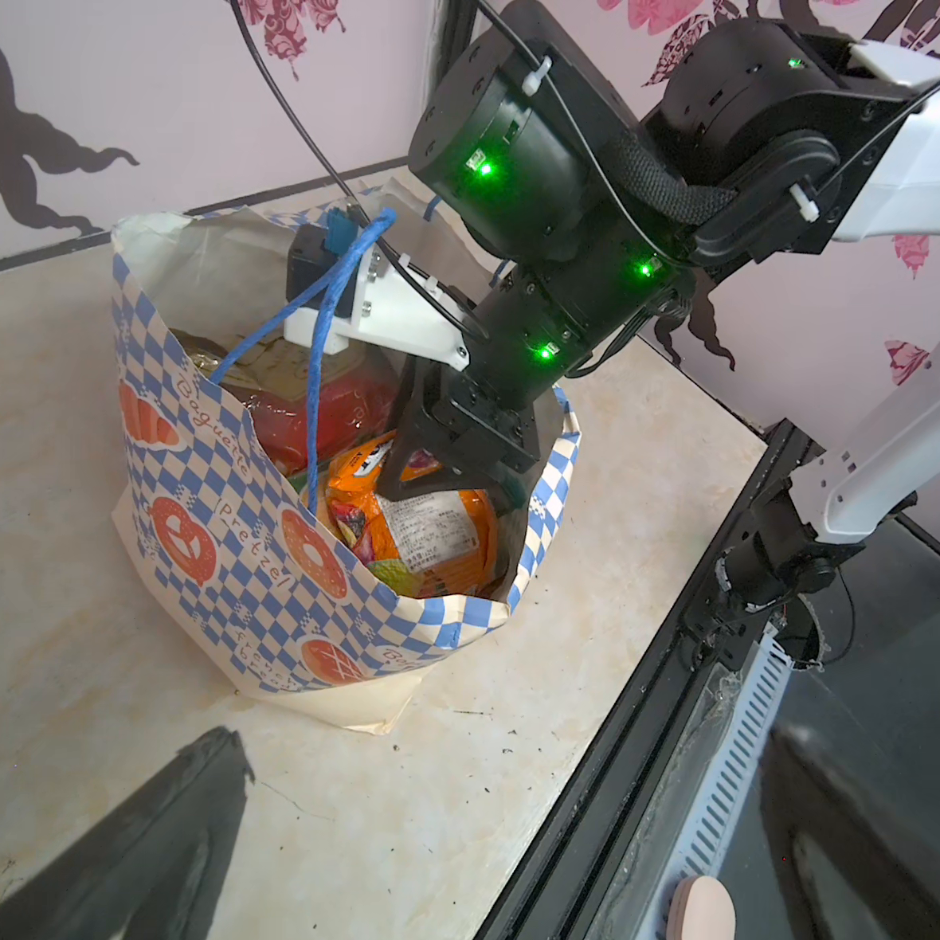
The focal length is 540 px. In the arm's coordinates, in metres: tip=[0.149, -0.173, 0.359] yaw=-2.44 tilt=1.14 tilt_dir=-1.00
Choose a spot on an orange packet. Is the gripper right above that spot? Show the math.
Orange packet: pixel (419, 530)
Where the gripper would land: (353, 866)
Gap right in the picture ≈ 0.005 m
Gap up in the picture ≈ 0.145 m
Picture right, in the arm's axes = (cos(yaw), sin(yaw)) = (cos(-2.44), sin(-2.44)) = (-0.764, -0.645)
Picture up, in the arm's axes = (-sin(yaw), cos(yaw)) = (0.645, -0.764)
Move = gap right × picture right + gap up × picture up = 0.005 × (-0.764, -0.645) + 0.145 × (0.645, -0.764) = (0.090, -0.114) m
Goal = tip + move = (0.149, -0.173) + (0.090, -0.114) = (0.239, -0.287) m
Length of the move = √(0.090² + (-0.114)²) = 0.145 m
Lined up (within 0.02 m)? 0.145 ≥ 0.02, so no
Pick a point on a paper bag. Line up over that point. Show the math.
Paper bag: pixel (220, 512)
Where the gripper would land: (353, 866)
Gap right in the picture ≈ -0.097 m
Gap up in the picture ≈ 0.125 m
Picture right, in the arm's axes = (cos(yaw), sin(yaw)) = (cos(-2.44), sin(-2.44)) = (-0.764, -0.645)
Picture up, in the arm's axes = (-sin(yaw), cos(yaw)) = (0.645, -0.764)
Move = gap right × picture right + gap up × picture up = -0.097 × (-0.764, -0.645) + 0.125 × (0.645, -0.764) = (0.155, -0.033) m
Goal = tip + move = (0.149, -0.173) + (0.155, -0.033) = (0.304, -0.206) m
Length of the move = √(0.155² + (-0.033)²) = 0.158 m
Lined up already (within 0.02 m)? 0.158 ≥ 0.02, so no
